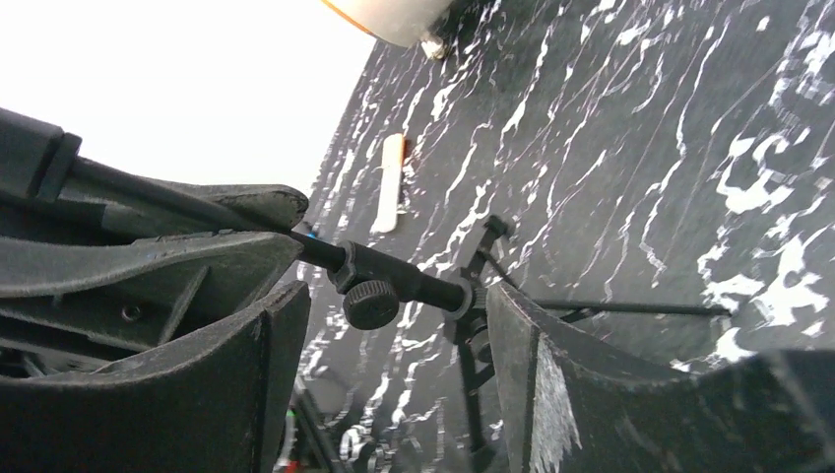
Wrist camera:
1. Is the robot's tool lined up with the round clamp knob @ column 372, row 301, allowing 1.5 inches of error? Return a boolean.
true
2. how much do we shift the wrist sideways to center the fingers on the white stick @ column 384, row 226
left by 1.0 inches
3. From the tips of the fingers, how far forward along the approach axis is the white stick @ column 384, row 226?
8.9 inches
